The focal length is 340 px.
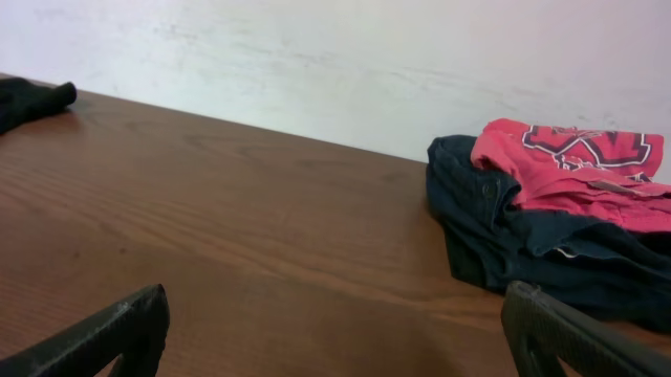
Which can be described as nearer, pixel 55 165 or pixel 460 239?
pixel 460 239

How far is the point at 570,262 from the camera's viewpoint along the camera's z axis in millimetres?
309

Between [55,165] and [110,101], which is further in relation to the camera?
[110,101]

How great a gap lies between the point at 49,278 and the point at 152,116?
1.301 feet

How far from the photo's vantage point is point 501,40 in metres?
0.502

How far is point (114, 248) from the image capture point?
330 mm

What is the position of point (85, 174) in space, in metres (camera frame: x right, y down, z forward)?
(-0.315, -0.016, 0.430)

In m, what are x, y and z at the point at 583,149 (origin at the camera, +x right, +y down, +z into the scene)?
(0.307, -0.046, 0.411)

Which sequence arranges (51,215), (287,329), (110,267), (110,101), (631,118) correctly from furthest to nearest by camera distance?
(110,101)
(631,118)
(51,215)
(110,267)
(287,329)

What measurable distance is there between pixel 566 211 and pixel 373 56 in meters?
0.359

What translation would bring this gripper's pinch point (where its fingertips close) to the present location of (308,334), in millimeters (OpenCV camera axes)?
(-19, 88, 187)

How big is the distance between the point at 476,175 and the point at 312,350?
235 millimetres

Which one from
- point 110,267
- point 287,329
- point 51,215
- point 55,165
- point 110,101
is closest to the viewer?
point 287,329

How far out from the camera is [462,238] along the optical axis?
37.1 centimetres

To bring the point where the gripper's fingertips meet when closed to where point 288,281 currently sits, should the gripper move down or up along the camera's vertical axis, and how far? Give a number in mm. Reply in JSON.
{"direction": "down", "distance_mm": 56}

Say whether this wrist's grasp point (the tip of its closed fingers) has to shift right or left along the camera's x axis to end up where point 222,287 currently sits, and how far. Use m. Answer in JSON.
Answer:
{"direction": "left", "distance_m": 0.100}

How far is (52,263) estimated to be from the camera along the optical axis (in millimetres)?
304

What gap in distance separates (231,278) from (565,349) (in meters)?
0.293

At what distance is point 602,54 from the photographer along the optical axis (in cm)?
48.7

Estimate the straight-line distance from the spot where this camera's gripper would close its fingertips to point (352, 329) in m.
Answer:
0.216

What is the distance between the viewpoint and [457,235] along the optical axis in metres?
0.381

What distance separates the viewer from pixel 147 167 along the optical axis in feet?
1.532

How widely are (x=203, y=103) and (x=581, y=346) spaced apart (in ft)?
2.220

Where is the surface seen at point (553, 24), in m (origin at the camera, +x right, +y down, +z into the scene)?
(0.315, -0.232, 0.480)

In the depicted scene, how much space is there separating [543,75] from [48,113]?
795 mm

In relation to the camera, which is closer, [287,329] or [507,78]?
[287,329]

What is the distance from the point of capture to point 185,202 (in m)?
0.411
